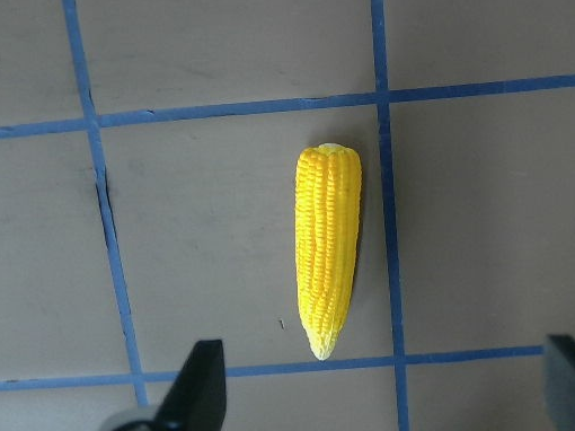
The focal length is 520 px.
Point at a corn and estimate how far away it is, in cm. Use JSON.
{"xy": [329, 166], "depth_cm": 38.9}
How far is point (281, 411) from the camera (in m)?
0.48
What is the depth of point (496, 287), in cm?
45.4
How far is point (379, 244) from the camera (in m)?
0.45
